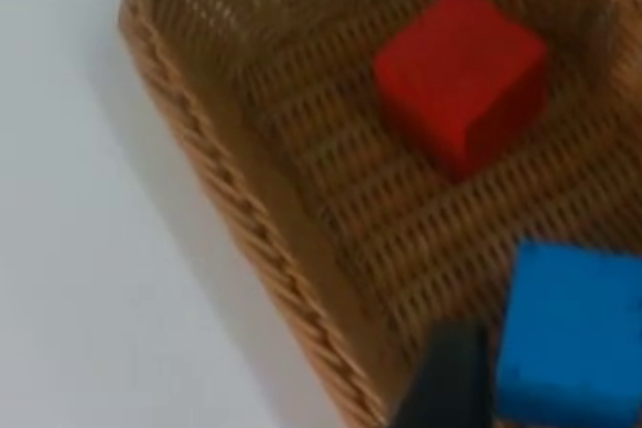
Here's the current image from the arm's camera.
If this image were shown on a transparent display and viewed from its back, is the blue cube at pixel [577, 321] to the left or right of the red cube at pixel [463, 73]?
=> left
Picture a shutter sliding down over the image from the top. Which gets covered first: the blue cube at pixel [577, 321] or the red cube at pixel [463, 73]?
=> the red cube
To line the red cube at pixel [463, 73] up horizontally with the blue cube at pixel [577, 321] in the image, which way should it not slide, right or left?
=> left
